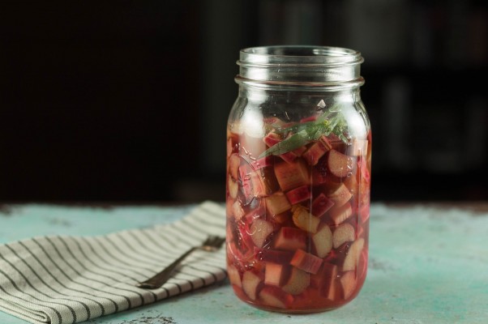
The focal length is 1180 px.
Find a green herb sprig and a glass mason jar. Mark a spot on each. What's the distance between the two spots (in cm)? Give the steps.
Green herb sprig: pixel (310, 132), depth: about 77.7 cm
Glass mason jar: pixel (299, 180), depth: about 78.1 cm
Offset in the image plane: about 3.2 cm
Depth offset = 78.1 - 77.7 = 0.4 cm
Distance = sqrt(offset in the image plane^2 + depth offset^2) = sqrt(3.2^2 + 0.4^2) = 3.2 cm
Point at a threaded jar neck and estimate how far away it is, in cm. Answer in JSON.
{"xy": [299, 66], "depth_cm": 78.5}
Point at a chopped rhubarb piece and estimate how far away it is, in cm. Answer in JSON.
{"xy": [306, 262], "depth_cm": 78.7}
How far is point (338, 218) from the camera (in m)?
0.794
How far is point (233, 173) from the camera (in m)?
0.823
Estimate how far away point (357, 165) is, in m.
0.805
